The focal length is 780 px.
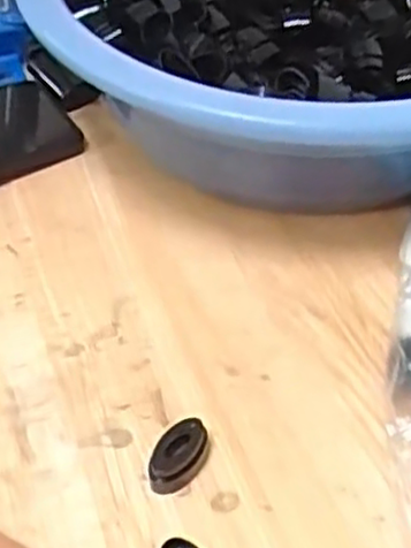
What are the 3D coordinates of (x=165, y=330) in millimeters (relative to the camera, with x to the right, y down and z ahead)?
(-21, 30, 411)

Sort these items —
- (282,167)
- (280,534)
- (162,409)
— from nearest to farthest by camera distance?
(280,534) < (162,409) < (282,167)

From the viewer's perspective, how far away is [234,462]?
14.30 inches

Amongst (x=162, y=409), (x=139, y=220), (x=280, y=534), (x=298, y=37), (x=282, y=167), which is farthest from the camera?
(x=298, y=37)

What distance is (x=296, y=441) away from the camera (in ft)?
1.213

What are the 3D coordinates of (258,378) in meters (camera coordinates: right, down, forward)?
(0.027, 0.052, 0.393)

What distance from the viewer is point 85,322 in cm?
41.7

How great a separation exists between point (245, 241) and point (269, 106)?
109 millimetres

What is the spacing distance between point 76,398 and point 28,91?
13.50 inches

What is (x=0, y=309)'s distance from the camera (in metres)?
0.423

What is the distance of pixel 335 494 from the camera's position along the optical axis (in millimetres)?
351

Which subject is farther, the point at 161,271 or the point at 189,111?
the point at 161,271

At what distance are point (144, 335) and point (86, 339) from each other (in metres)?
0.030

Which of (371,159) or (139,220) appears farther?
(139,220)

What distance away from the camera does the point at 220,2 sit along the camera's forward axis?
53.8cm

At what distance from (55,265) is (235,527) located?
18.4cm

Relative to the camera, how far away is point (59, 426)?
376 mm

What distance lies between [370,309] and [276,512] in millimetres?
133

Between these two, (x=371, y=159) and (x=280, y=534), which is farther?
(x=371, y=159)

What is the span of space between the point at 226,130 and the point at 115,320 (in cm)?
11.8

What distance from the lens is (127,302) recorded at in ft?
1.399

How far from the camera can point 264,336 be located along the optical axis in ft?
1.334

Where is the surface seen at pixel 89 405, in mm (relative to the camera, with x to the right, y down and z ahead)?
(-56, 64, 383)
